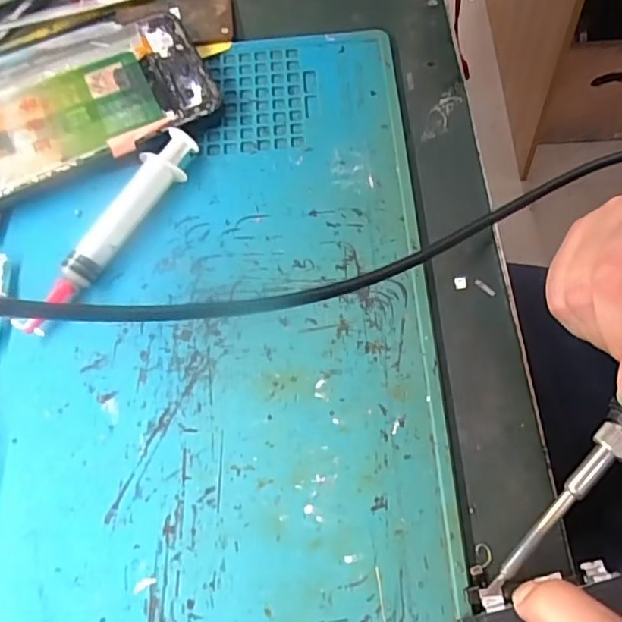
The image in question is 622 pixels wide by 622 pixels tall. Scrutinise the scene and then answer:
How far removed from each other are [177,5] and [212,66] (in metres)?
0.048

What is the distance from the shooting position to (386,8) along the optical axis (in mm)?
304

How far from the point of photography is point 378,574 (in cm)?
20.0

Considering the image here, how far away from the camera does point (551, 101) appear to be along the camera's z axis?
1.003m

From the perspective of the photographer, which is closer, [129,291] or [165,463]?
[165,463]

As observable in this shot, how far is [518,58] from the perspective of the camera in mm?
1116

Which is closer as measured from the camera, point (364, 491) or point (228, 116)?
point (364, 491)

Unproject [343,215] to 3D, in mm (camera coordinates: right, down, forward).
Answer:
(17, -43, 259)

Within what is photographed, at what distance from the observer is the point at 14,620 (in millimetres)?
215

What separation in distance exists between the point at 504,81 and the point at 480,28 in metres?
0.302

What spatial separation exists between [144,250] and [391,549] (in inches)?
6.46

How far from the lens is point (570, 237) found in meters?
0.226

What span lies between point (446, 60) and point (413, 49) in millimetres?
19

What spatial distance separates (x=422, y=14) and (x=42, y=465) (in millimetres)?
277

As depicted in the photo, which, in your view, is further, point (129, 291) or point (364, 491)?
point (129, 291)

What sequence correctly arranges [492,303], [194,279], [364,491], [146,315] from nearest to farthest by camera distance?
[146,315]
[364,491]
[492,303]
[194,279]

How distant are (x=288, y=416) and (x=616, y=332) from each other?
0.128 metres

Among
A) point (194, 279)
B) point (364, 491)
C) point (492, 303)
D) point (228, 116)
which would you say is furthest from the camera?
point (228, 116)

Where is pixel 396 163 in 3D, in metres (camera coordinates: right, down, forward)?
(0.041, -0.069, 0.266)

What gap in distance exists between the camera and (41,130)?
29.1 centimetres

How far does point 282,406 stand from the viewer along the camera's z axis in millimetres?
231

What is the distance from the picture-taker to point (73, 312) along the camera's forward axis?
173 millimetres

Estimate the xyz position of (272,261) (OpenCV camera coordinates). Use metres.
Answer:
(-0.015, -0.021, 0.256)
